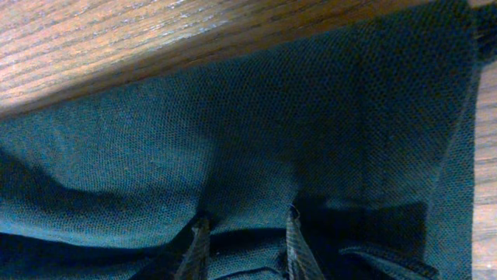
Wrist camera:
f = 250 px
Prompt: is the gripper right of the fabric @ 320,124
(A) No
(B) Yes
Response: (A) No

